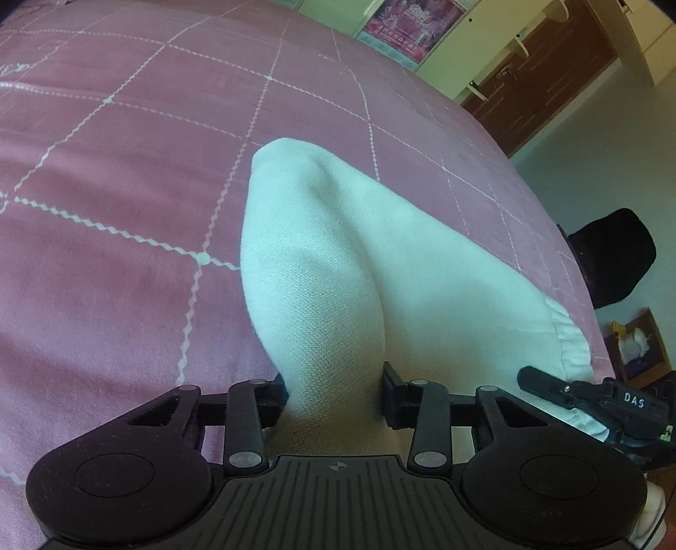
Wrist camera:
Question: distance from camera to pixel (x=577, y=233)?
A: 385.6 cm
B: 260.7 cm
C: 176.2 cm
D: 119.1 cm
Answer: C

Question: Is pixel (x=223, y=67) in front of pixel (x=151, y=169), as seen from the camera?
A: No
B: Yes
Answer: A

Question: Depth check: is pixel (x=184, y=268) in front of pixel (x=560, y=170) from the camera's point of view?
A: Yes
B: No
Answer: A

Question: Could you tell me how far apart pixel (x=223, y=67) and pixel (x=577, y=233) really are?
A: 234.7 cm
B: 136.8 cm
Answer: A

